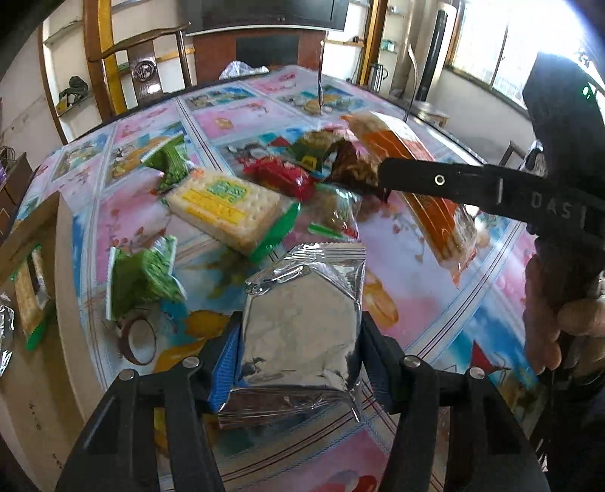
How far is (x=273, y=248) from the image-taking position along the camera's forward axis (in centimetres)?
15.8

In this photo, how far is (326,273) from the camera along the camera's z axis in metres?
0.113

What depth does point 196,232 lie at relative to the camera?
0.165m

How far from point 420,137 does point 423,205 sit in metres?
0.247

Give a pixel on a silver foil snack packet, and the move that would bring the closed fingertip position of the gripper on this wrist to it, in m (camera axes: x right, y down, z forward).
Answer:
(303,322), offset (0.001, -0.006, -0.032)

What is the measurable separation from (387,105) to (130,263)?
442mm

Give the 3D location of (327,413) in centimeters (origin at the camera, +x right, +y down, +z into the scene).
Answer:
(1.4, 8.5, 10.3)

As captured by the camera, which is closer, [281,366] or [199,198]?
[281,366]

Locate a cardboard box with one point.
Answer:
(30, 235)

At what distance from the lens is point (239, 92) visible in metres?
0.377

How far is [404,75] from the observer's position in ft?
6.260

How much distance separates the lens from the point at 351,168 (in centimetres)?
18.9

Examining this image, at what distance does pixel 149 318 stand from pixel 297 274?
103mm

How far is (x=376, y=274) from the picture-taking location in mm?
157

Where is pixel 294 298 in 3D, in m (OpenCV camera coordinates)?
(-0.003, 0.020, 0.105)

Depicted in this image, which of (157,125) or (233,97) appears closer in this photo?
(157,125)

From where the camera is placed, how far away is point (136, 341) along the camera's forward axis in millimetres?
114

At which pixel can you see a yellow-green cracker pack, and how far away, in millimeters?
(227,208), 154 millimeters

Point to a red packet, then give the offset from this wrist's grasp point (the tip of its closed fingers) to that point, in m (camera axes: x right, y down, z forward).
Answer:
(284, 178), offset (-0.014, -0.099, 0.057)

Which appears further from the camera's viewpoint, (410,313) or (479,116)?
(479,116)

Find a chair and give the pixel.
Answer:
(144, 68)

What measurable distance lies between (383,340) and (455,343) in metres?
0.088
